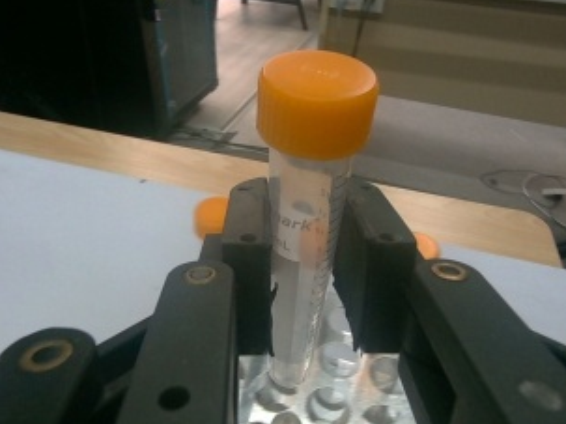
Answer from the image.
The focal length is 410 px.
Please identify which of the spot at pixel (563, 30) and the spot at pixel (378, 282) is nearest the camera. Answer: spot at pixel (378, 282)
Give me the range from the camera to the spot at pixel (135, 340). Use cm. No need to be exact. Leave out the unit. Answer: 7
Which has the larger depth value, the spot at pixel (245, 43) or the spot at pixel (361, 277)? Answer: spot at pixel (245, 43)
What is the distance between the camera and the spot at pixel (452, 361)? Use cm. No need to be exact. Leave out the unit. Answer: 6
